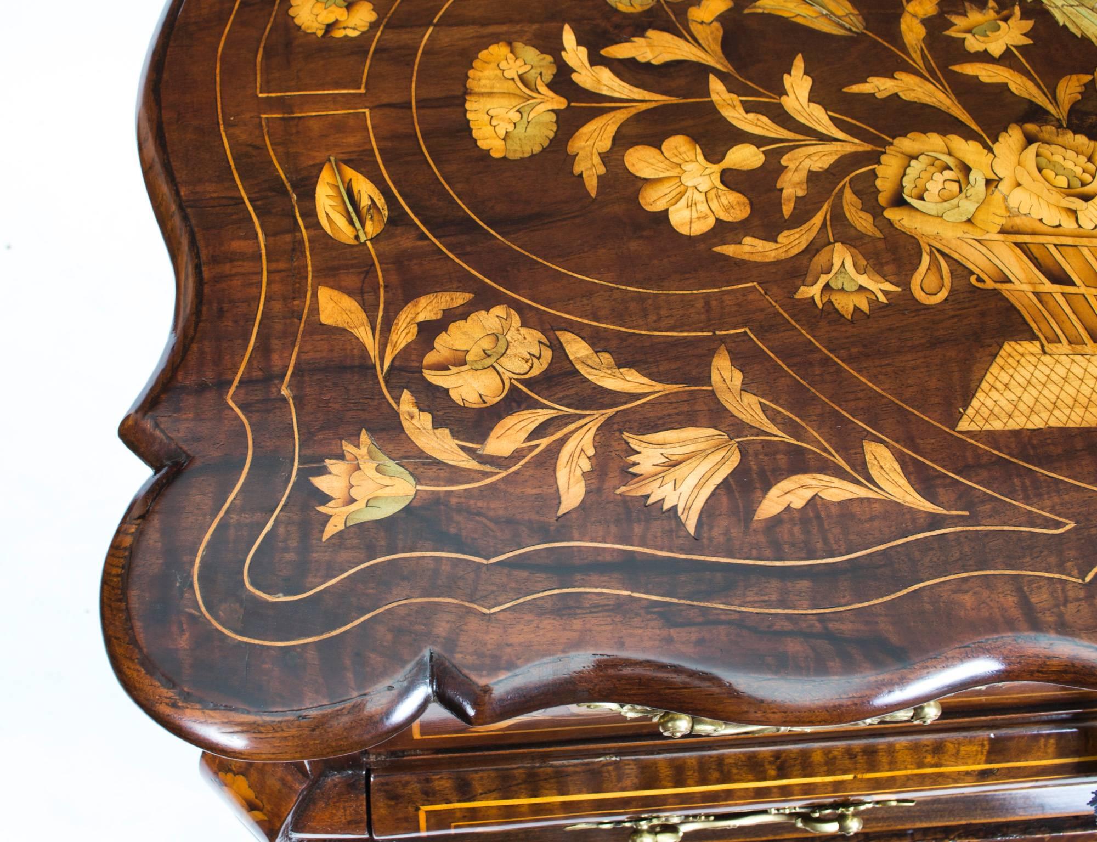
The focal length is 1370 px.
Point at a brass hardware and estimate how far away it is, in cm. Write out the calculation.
Location: (730, 728)
Endpoints: (579, 705), (934, 718)
Size in pixels = sqrt((934 - 579)^2 + (718 - 705)^2) = 355 px
Real size: about 14.0 cm
Depth = focal length * real size / size in pixels = 1370 * 14.0 / 355 = 54.0 cm
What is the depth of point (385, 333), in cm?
53.0
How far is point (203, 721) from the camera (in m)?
0.470
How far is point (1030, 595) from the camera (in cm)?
49.5
